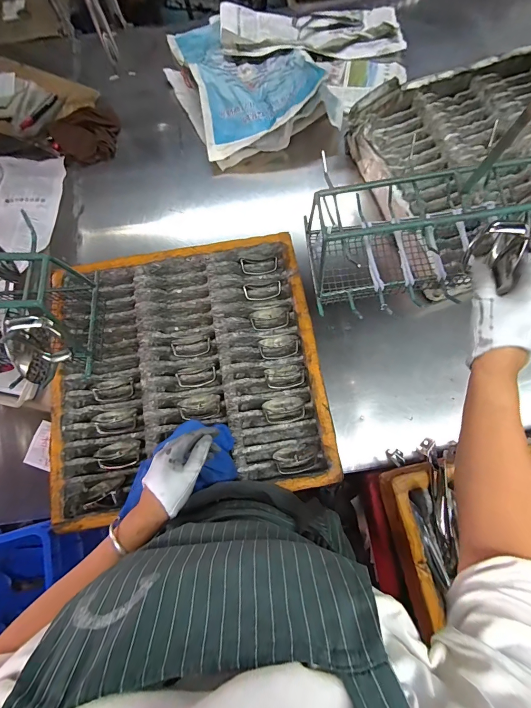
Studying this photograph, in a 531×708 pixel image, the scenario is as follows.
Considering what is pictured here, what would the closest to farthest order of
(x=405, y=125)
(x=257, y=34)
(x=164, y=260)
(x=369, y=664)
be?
(x=369, y=664) → (x=164, y=260) → (x=405, y=125) → (x=257, y=34)

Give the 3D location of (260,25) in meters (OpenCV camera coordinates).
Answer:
(-0.016, -0.956, 0.961)

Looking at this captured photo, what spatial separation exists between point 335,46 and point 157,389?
1.071 meters

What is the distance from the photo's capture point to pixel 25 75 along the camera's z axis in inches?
38.01

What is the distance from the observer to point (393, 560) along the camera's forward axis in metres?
0.610

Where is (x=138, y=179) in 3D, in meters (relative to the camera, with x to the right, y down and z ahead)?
(-0.341, -0.469, 0.885)

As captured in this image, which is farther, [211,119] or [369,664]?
[211,119]

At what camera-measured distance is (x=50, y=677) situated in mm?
197

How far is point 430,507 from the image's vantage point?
543 mm

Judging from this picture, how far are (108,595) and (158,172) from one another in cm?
93.7

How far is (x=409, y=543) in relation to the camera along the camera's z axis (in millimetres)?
523

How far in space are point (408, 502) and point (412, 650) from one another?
343mm

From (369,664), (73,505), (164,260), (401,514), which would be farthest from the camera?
(164,260)

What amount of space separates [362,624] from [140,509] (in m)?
0.307

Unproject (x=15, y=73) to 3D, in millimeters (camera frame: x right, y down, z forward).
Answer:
(-735, -824, 970)

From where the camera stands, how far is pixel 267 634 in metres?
0.217

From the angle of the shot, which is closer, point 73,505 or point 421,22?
point 73,505

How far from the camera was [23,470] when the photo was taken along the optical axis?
3.671 ft

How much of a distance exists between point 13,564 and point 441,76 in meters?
1.552

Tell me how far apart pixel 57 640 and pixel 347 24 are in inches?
56.21

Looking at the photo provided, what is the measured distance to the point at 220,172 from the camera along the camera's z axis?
888mm

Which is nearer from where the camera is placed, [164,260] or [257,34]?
[164,260]

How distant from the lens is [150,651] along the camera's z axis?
21.0 centimetres
